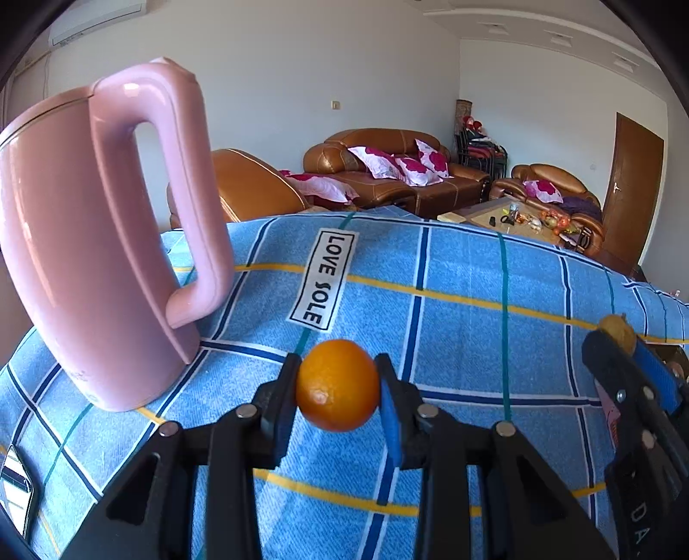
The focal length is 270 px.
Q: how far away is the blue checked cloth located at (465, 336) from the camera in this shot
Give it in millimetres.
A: 188 millimetres
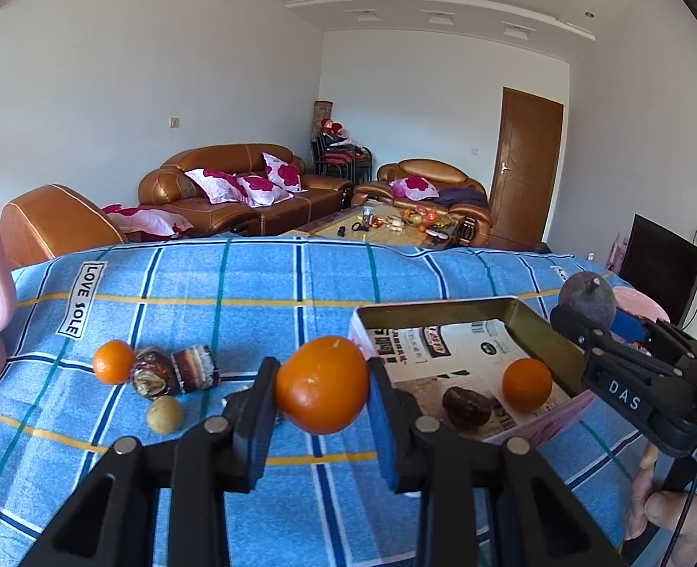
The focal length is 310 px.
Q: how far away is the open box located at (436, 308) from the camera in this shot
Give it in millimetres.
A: 296 millimetres
